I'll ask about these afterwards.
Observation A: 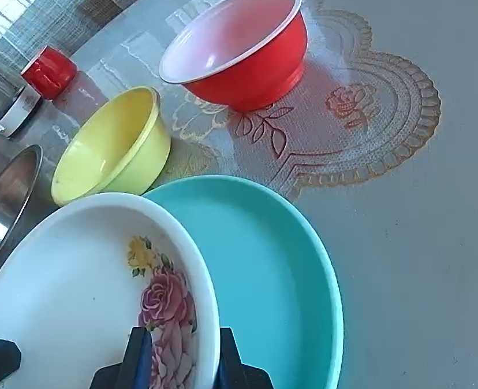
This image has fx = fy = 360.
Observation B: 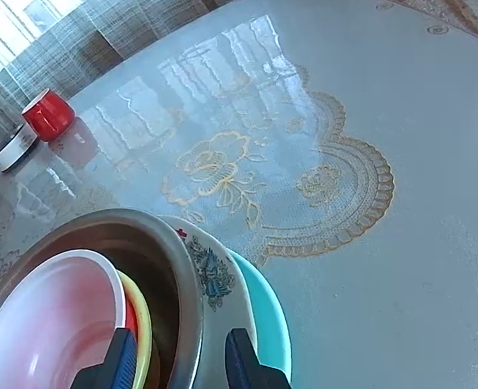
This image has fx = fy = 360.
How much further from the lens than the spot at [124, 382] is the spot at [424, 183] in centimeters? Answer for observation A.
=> 7.6
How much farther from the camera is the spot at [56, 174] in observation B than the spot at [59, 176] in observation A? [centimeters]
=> 23.2
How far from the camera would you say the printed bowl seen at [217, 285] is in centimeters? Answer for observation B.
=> 16.2
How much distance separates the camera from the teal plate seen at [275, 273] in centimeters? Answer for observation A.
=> 16.8
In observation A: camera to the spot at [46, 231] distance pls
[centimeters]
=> 16.9
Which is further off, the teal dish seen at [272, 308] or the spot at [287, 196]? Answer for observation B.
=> spot at [287, 196]
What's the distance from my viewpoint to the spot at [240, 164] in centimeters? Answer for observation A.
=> 22.9
